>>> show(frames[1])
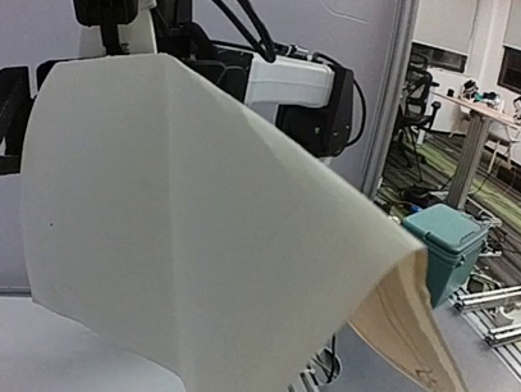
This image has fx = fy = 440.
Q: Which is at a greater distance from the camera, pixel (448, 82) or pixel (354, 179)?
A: Pixel (448, 82).
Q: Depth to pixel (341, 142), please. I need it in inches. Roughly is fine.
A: 23 inches.
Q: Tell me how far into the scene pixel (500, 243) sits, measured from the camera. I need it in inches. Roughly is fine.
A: 125 inches.
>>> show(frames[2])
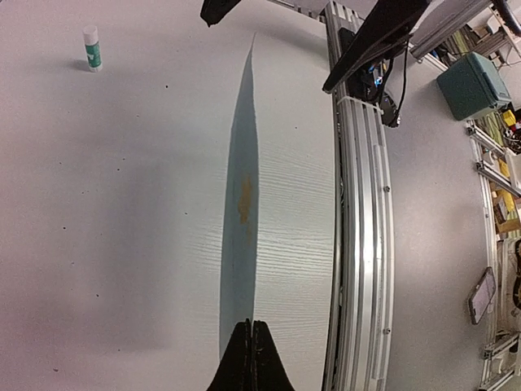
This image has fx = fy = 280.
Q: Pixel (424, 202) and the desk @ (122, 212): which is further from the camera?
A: Pixel (424, 202).
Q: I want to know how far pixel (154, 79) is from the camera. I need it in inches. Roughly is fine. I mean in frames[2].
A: 15 inches.
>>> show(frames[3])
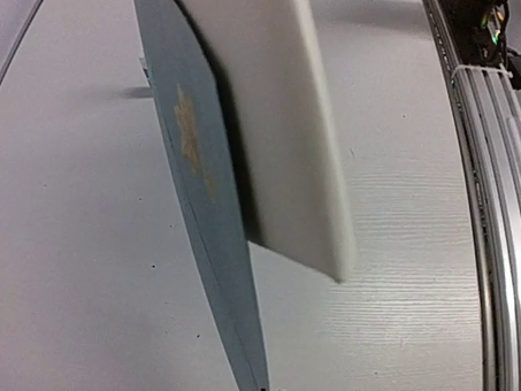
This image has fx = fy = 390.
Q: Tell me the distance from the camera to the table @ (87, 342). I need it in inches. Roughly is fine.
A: 15 inches.
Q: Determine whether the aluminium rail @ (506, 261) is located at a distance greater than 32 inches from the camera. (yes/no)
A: No.
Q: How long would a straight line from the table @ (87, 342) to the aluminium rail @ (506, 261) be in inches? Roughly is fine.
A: 19 inches.
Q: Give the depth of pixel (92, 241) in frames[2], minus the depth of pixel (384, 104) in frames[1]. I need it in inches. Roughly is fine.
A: -21 inches.
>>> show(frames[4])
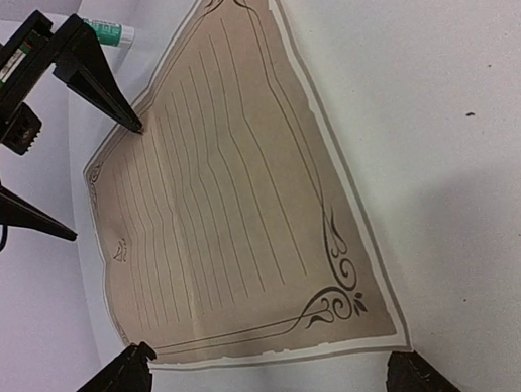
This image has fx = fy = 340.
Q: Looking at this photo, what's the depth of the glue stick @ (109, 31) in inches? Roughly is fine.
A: 10 inches.
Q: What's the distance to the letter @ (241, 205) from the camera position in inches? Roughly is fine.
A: 6 inches.
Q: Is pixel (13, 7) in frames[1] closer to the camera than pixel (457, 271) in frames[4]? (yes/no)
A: No.
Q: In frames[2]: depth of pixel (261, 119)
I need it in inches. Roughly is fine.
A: 16 inches.
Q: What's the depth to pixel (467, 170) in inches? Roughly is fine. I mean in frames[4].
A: 3 inches.
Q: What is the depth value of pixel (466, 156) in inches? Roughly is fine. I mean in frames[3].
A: 18 inches.
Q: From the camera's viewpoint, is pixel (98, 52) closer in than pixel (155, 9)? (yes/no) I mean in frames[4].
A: Yes.
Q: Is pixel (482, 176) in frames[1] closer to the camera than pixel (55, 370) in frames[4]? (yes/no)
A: No.
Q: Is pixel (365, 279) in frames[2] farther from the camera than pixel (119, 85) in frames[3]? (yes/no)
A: No.
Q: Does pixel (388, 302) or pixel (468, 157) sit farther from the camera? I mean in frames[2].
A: Pixel (468, 157).
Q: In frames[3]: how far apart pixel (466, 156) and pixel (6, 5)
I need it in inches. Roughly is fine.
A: 31 inches.
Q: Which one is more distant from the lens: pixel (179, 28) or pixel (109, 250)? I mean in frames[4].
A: Pixel (109, 250).
